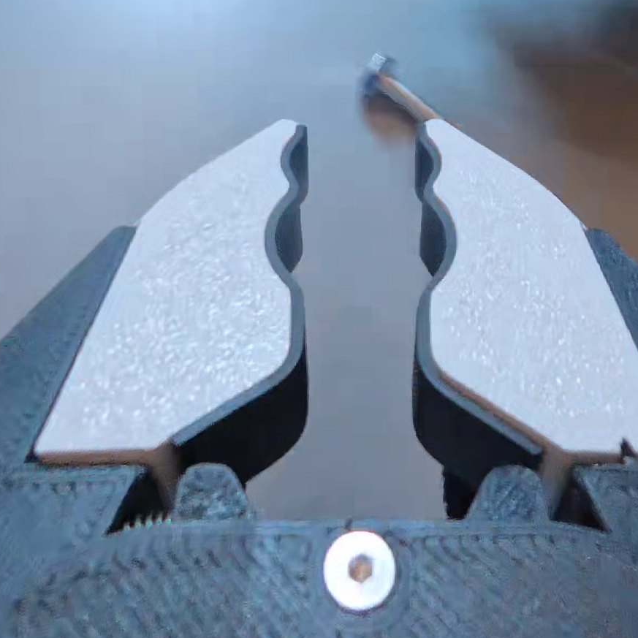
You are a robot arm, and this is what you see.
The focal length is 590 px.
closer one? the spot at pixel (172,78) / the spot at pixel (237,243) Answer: The spot at pixel (237,243).
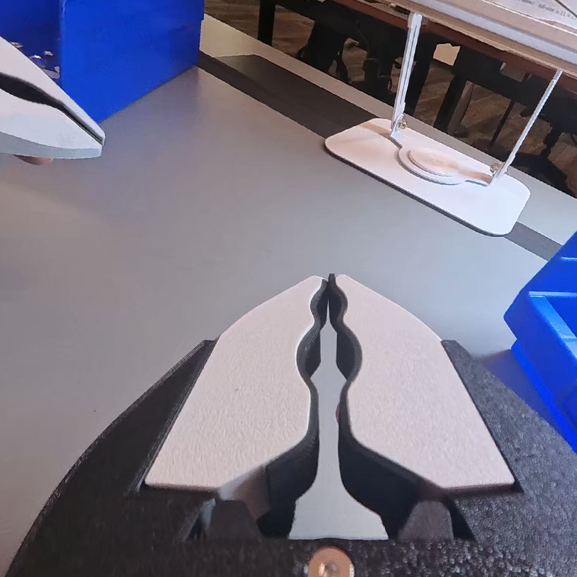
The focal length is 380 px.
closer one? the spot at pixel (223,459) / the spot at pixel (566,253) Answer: The spot at pixel (223,459).
